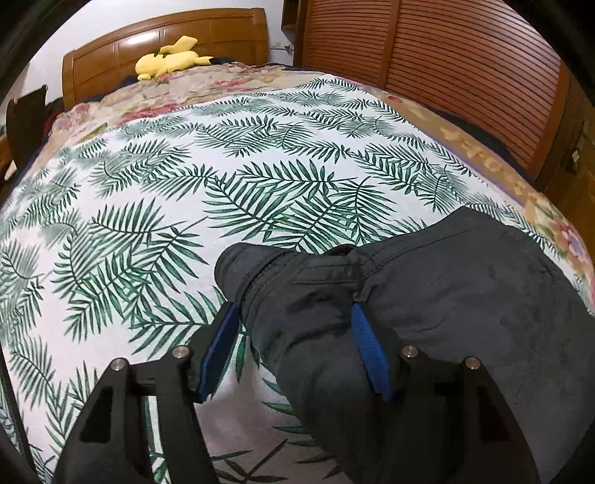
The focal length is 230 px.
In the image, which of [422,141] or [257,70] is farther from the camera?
[257,70]

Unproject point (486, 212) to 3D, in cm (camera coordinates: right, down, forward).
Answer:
(29.0, -5.4, 25.5)

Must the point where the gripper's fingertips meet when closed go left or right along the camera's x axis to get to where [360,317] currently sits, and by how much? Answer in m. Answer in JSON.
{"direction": "right", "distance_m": 0.029}

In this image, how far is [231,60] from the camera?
100.0 centimetres

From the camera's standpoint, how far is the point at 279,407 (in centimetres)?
10.9

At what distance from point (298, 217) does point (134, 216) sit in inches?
7.22

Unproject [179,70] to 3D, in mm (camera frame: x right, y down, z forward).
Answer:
(-649, -982, 853)

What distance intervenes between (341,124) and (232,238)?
336mm

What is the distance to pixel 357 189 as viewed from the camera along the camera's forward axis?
0.835 feet

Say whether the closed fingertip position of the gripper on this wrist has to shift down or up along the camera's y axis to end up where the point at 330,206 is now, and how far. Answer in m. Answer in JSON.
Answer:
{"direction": "up", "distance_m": 0.077}

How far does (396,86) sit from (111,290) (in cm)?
101.8

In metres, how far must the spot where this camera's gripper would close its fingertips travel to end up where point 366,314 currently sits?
0.047

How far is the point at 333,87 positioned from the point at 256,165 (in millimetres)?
480

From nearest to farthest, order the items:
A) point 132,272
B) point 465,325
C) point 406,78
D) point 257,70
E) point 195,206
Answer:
point 465,325, point 132,272, point 195,206, point 406,78, point 257,70

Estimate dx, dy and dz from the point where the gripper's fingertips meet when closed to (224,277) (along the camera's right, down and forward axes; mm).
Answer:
(-50, -14, 23)

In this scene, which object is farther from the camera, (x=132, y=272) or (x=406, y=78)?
(x=406, y=78)

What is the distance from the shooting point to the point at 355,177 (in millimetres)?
272

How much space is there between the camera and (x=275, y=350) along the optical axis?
10.9 centimetres

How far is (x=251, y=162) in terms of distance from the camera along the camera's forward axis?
282 millimetres

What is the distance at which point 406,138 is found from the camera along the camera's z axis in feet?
1.226

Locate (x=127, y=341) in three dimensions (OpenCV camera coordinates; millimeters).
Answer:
(-123, 69, 122)

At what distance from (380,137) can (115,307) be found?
45.3 centimetres

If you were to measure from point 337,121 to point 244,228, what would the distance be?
0.330m

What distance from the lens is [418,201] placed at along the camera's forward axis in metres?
0.252

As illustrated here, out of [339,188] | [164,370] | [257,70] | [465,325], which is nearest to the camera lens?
[164,370]

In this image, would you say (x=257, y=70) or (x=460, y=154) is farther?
(x=257, y=70)

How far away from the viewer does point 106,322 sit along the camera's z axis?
0.128 m
